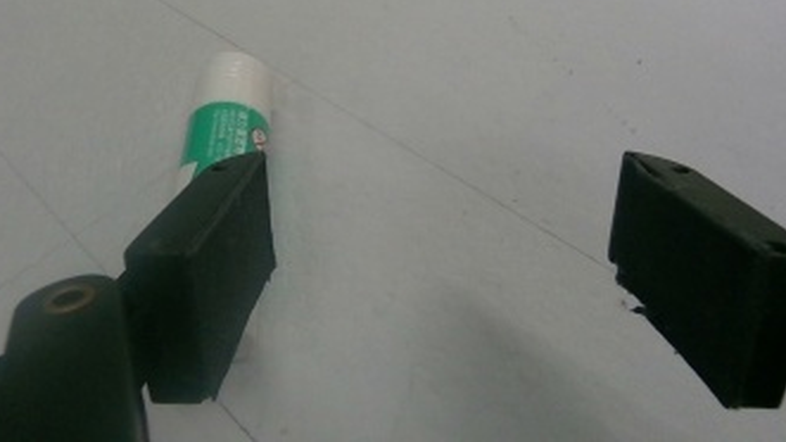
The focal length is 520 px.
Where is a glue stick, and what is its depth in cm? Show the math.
Location: (231, 115)
Edge pixels: (190, 118), (266, 134)
Span in pixels = sqrt((266 - 190)^2 + (134 - 118)^2) = 78 px
Real span ≈ 2.3 cm
Distance from the camera = focal length * real span / span in pixels = 520 * 2.3 / 78 = 15.3 cm
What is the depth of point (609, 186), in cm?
16.8
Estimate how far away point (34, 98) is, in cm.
20.2
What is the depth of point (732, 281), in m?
0.070
